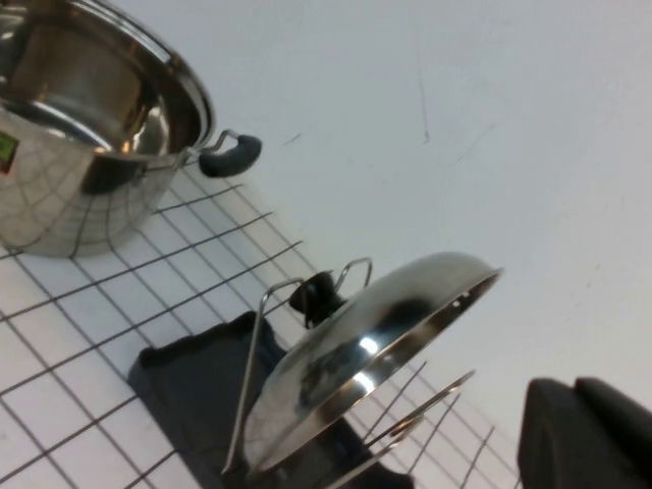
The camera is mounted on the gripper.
1. Say whether point <518, 49> is located less than 90 centimetres from the camera that shot this. Yes or no?
yes
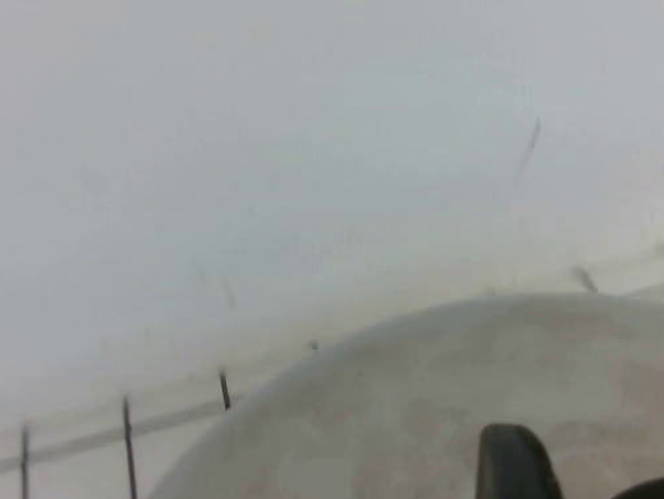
2. Say whether point <169, 324> is located less than 20 centimetres from the camera that shot this. Yes or no?
no
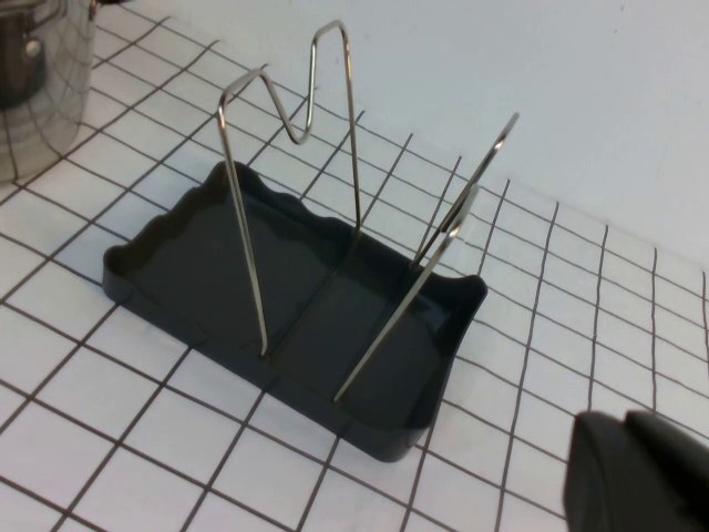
3. Say whether point <136, 490> is located less than 70 centimetres from the camera that shot this. Yes or no?
yes
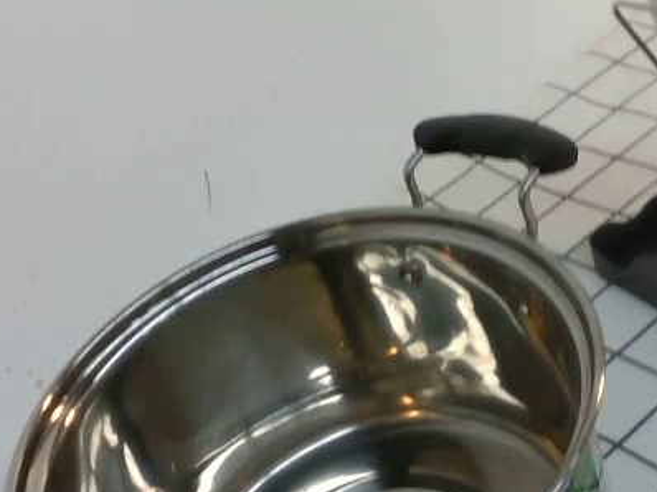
4. Say whether point <207, 165> is located less than 89 centimetres from the camera that shot this. Yes or no?
yes
